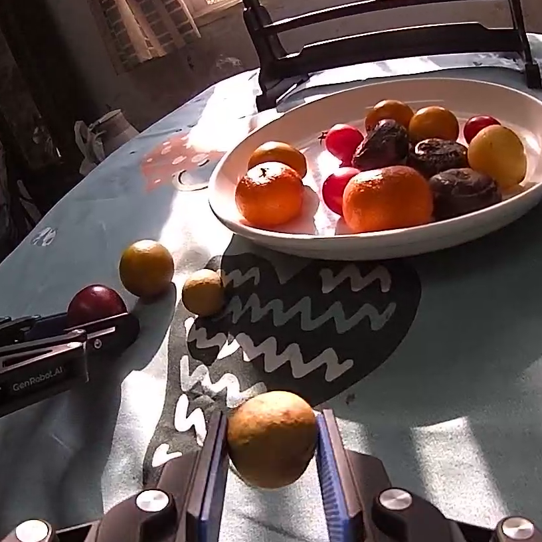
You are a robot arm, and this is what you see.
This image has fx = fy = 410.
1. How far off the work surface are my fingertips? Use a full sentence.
To bring its tips level with the work surface, the hand must descend 3.1 cm.
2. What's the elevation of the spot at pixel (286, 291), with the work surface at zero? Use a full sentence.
Relative to the work surface, the height of the spot at pixel (286, 291) is 0.0 cm.
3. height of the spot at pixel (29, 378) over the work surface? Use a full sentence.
Measured up from the work surface, the spot at pixel (29, 378) is at 6.1 cm.
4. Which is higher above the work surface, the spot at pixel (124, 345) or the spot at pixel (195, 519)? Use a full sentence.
Of the spot at pixel (124, 345) and the spot at pixel (195, 519), the spot at pixel (195, 519) is higher.
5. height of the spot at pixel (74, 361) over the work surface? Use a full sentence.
Measured up from the work surface, the spot at pixel (74, 361) is at 4.8 cm.
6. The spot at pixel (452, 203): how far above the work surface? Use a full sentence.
The spot at pixel (452, 203) is 2.3 cm above the work surface.
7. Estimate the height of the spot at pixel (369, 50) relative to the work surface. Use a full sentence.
Measured up from the work surface, the spot at pixel (369, 50) is at 3.5 cm.
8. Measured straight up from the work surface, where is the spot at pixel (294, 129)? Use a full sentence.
Relative to the work surface, the height of the spot at pixel (294, 129) is 1.9 cm.
